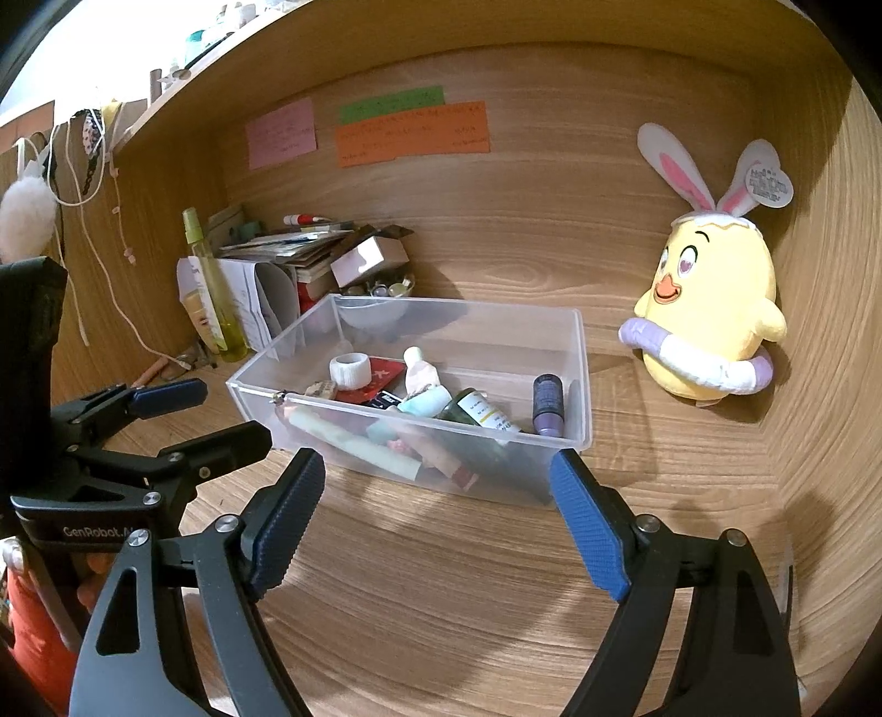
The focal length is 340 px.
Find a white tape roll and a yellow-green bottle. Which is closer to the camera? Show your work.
White tape roll: pixel (350, 369), depth ≈ 30.2 cm
Yellow-green bottle: pixel (213, 287), depth ≈ 36.2 cm
Depths: 30.2 < 36.2
Answer: white tape roll
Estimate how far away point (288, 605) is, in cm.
16.1
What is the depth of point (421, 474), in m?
0.223
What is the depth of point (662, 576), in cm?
5.2
